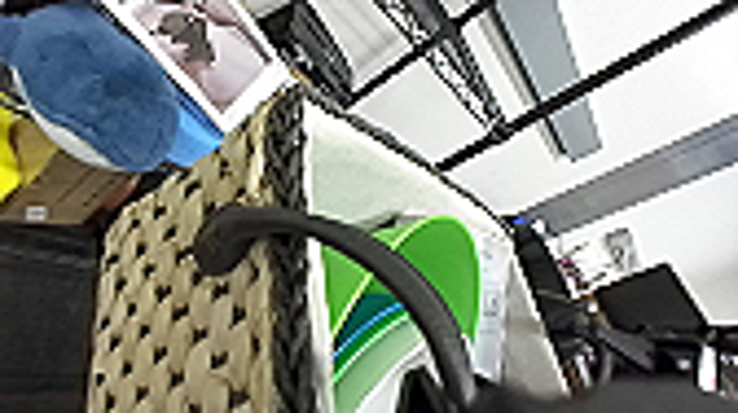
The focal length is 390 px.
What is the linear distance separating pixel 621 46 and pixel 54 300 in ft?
5.277

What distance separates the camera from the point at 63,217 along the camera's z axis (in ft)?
2.554

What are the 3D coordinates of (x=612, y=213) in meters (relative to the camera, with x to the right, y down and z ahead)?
(1.348, -0.023, 2.123)

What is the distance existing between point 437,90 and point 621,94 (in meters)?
0.630

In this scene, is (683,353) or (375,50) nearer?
(683,353)

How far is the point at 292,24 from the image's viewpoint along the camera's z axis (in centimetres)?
80.4

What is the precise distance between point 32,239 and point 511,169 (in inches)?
59.17

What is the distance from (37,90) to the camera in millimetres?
439

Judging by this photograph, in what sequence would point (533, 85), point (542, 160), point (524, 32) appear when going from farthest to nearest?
point (542, 160)
point (533, 85)
point (524, 32)

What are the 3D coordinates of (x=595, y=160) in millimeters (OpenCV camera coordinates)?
(954, -235, 1616)

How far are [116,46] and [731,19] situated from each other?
1481 millimetres

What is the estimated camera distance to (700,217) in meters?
2.417

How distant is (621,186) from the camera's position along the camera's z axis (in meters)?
1.884

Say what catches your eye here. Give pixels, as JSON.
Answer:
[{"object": "basket", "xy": [186, 309]}]

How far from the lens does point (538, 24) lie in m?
0.951

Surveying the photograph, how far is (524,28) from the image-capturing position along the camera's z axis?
95.5 cm

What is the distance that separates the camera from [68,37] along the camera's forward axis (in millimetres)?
454

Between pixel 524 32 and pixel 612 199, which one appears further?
pixel 612 199
